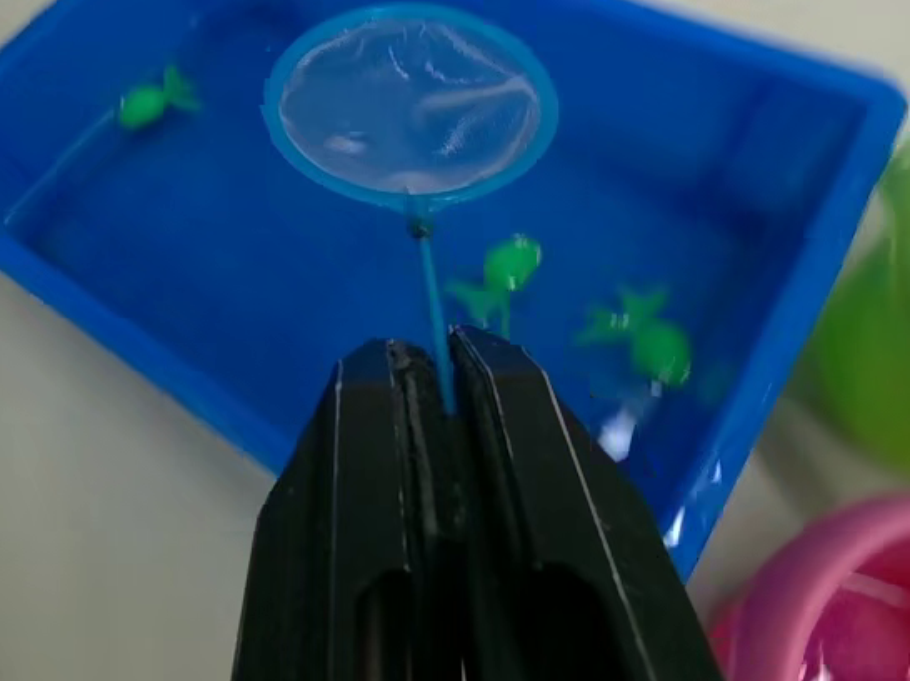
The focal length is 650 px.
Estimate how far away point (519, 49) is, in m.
0.186
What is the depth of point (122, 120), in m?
0.302
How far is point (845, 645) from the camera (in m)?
0.184
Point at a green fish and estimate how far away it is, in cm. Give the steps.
Position in the image: (149, 100)
Edge pixels: (120, 108), (190, 86)
Size in pixels = √((190 − 120)² + (108 − 86)²) = 73 px
Real size ≈ 3.6 cm
Distance = focal length × real size ÷ size in pixels = 650 × 3.6 ÷ 73 = 32.1 cm
